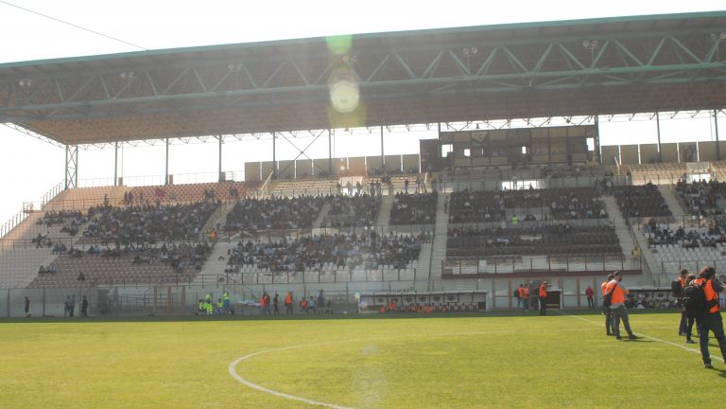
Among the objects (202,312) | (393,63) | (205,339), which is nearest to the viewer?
(205,339)

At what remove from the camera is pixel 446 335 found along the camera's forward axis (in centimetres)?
2225

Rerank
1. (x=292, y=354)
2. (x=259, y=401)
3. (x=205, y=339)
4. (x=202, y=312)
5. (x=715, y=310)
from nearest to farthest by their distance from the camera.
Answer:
(x=259, y=401) → (x=715, y=310) → (x=292, y=354) → (x=205, y=339) → (x=202, y=312)

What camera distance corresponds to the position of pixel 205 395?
37.7 feet

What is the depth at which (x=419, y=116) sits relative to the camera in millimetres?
64188

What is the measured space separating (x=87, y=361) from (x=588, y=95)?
48.6 meters

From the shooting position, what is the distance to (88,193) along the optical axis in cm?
7044

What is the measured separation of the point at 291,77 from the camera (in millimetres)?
53688

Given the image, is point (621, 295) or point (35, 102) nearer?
point (621, 295)

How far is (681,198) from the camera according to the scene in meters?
54.0

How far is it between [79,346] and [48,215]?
47146 millimetres

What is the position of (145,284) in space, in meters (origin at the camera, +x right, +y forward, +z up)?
(-12.93, 45.19, -4.74)

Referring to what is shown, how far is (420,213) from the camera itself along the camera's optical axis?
55312 millimetres

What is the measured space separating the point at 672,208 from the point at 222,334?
1484 inches

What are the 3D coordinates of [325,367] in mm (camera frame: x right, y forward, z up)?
(-713, 14539, -3113)

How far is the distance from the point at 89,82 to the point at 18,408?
42.5 meters

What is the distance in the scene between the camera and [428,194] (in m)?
58.8

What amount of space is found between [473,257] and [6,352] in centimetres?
3086

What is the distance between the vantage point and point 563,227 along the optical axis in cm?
4978

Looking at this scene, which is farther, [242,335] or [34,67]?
[34,67]

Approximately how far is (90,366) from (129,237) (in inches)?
1707

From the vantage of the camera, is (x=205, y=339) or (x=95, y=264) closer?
(x=205, y=339)

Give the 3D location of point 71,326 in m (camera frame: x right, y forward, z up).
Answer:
(-12.65, 33.03, -5.27)
